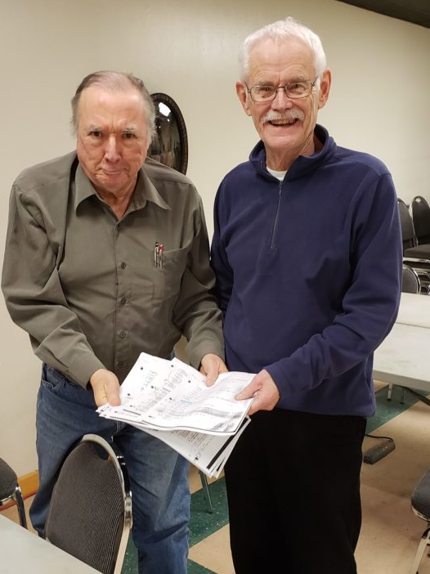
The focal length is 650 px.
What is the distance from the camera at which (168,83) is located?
367 cm

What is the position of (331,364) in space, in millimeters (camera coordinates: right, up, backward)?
(233, -155, -1299)

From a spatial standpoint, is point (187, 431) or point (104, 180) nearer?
point (187, 431)

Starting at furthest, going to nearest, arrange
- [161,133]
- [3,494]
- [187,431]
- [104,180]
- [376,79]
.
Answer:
[376,79], [161,133], [3,494], [104,180], [187,431]

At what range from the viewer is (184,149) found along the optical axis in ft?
12.3

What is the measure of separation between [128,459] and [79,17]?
90.5 inches

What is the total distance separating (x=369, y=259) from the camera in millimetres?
1322

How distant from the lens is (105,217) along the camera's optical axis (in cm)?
159

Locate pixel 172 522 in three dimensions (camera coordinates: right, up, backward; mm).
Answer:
(-112, -625, -1693)

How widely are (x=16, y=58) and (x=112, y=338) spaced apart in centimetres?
182

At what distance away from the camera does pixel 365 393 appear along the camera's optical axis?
141cm

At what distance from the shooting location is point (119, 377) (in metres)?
1.60

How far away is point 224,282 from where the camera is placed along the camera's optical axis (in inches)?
65.7

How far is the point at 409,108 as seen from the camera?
6131mm

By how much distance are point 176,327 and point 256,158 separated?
19.3 inches

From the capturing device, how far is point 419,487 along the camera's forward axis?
6.87 feet

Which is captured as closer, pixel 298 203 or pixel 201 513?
pixel 298 203

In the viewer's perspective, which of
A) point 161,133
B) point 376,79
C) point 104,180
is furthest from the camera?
point 376,79

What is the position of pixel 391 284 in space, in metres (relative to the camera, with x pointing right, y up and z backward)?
(0.36, 0.00, -1.33)

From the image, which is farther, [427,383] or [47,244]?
[427,383]

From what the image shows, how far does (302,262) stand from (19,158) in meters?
1.96

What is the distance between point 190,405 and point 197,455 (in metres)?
0.12

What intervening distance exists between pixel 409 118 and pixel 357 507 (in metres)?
5.34
